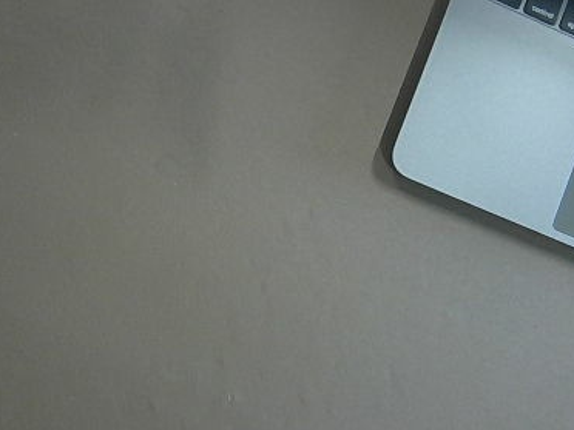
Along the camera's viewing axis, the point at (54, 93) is 0.311 m out.
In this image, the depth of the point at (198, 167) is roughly 0.320 m.
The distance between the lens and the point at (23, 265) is 0.309 m.
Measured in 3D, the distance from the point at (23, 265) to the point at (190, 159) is 0.085 m.
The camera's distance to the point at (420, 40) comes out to 0.335 m.
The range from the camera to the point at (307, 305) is 0.328 m.
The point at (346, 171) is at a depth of 0.330 m.
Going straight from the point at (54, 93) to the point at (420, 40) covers 0.168 m.
